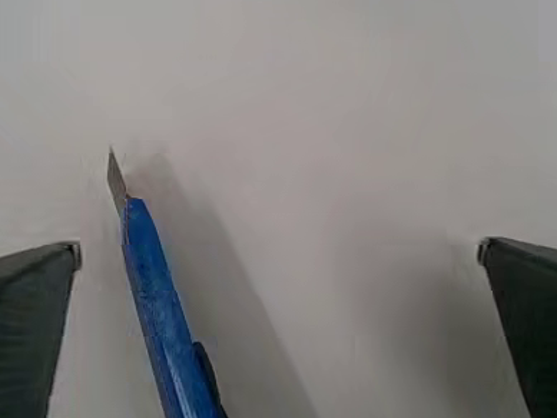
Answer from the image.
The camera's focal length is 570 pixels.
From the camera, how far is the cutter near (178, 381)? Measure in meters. Its depth is about 0.092 m.
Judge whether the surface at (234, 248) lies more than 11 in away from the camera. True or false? False
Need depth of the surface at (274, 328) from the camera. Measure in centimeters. Maybe 11.5 cm.
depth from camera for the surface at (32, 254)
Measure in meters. 0.087 m or so.
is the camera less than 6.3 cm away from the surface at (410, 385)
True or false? False
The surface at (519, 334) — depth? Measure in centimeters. 8.8 cm from the camera.
